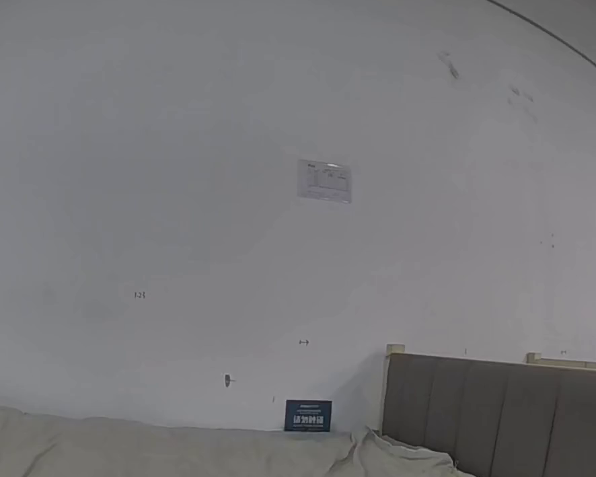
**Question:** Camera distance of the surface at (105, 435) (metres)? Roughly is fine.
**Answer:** 0.9 m

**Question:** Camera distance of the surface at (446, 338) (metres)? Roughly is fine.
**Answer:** 1.5 m

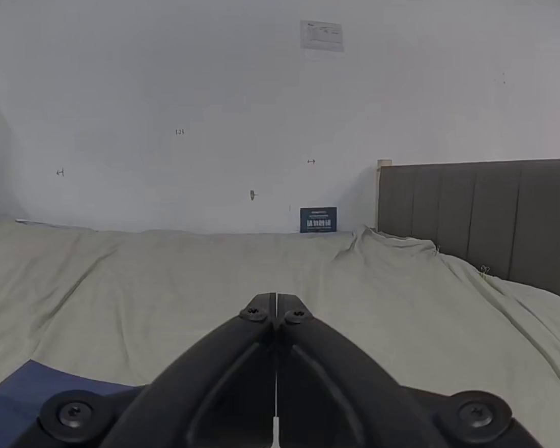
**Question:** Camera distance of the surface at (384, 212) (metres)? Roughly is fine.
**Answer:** 1.2 m

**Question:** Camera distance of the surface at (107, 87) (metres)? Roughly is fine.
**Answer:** 1.1 m

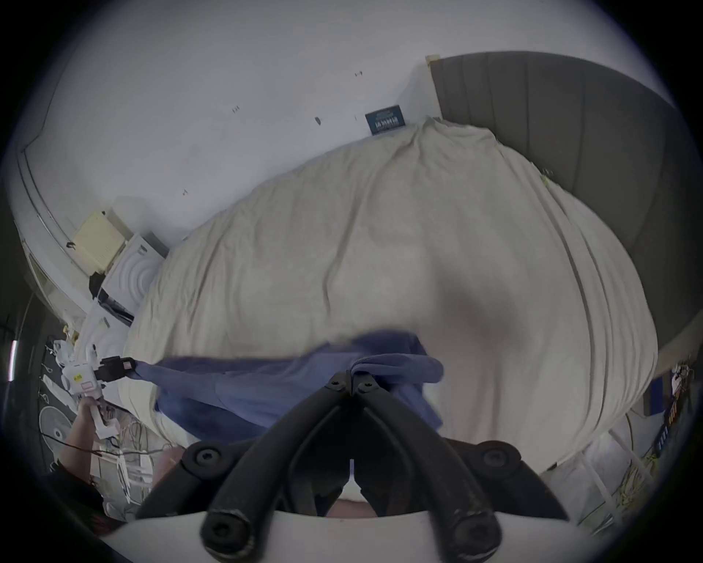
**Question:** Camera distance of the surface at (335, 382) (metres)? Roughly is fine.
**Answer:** 0.1 m

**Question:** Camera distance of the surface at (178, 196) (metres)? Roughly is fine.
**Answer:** 1.0 m

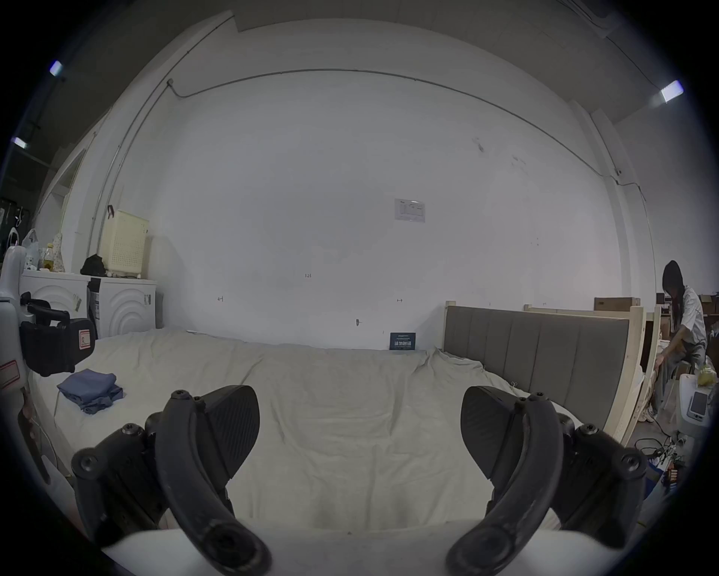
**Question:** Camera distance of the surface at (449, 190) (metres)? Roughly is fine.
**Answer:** 1.4 m

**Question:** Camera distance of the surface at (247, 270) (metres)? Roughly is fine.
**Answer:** 1.3 m

